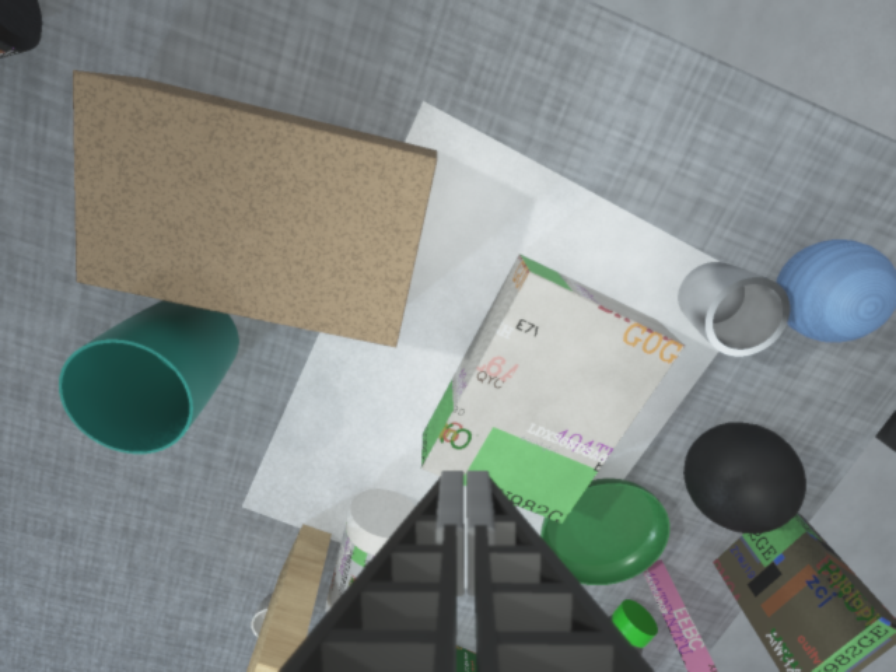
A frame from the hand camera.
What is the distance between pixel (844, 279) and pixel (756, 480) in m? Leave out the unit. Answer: 0.119
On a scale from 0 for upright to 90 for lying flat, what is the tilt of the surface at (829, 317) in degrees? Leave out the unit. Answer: 53
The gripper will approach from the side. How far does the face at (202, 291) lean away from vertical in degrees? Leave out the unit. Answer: 90
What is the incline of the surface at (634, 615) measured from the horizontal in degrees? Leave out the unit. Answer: 89
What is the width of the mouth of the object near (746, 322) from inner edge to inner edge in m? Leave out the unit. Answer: 0.037
